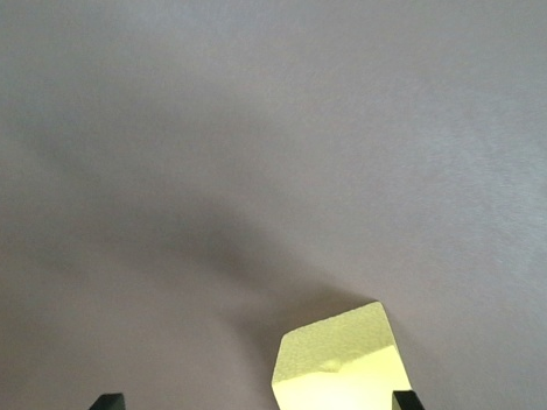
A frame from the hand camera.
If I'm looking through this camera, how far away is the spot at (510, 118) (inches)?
8.9
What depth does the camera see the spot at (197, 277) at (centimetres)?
25.5
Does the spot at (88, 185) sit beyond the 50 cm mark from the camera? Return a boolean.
False
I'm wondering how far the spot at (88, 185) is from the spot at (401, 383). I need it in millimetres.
193
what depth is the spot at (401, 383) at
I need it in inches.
7.4
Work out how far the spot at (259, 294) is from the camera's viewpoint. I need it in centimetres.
25.2
